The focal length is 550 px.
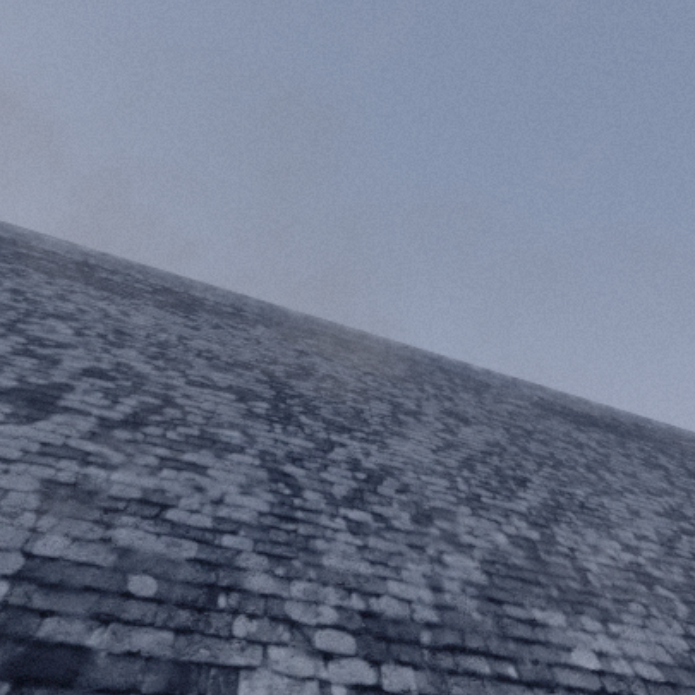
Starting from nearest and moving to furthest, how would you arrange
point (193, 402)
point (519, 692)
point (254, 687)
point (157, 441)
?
point (254, 687) → point (519, 692) → point (157, 441) → point (193, 402)

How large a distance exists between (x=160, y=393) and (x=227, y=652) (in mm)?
3626

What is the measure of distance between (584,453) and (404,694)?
6.57 metres

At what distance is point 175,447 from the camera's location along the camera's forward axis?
559 cm

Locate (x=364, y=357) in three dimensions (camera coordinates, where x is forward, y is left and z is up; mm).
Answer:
(10217, -335, -267)

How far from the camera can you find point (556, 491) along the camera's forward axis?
7.35m

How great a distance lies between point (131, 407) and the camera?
19.9 ft

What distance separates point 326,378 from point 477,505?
3290 millimetres

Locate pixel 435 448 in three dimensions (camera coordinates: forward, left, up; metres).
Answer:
(7.43, -1.22, -1.44)

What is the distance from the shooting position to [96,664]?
127 inches

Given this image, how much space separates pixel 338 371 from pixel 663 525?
543 centimetres

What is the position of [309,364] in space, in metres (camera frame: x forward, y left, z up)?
(9.00, 0.60, -0.35)

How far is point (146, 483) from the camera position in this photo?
16.1ft

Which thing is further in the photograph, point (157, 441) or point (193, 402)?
point (193, 402)

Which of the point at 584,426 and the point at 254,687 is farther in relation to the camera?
the point at 584,426

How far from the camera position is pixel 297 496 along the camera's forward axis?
5.41 metres

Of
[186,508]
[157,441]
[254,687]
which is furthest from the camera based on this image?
[157,441]

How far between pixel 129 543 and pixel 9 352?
11.0ft

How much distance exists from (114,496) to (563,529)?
5135 millimetres

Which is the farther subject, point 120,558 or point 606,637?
point 606,637

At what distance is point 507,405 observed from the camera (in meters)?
10.2

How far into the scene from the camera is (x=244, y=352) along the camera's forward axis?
8.61 m

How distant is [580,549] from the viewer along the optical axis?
6.17m
